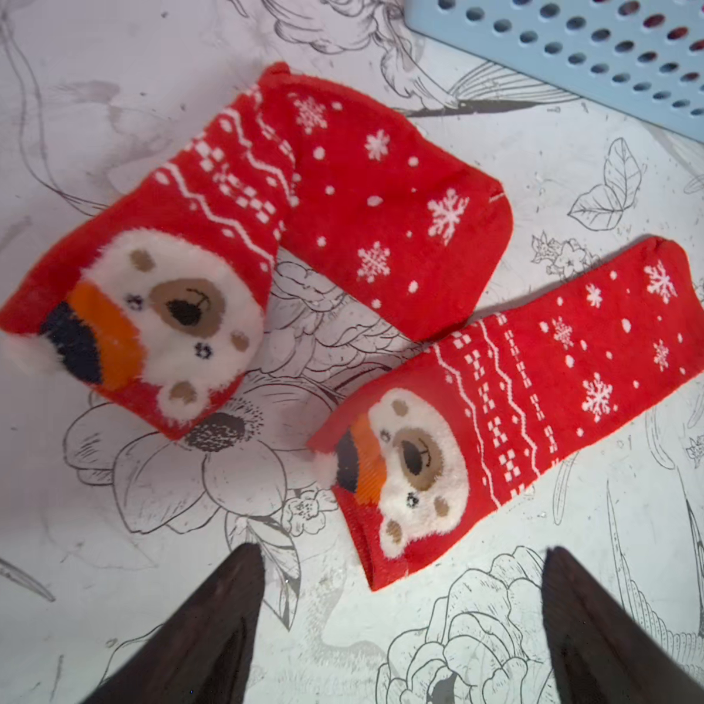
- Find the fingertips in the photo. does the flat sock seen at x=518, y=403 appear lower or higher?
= Higher.
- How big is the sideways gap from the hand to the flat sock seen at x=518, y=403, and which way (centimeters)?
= right 6
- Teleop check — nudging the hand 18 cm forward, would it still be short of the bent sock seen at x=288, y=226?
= No.
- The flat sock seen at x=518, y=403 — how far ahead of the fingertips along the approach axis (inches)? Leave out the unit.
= 4
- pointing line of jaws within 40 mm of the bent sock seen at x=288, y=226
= No.
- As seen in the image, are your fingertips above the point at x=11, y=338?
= No.
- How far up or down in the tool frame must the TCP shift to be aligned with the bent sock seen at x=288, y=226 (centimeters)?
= up 5
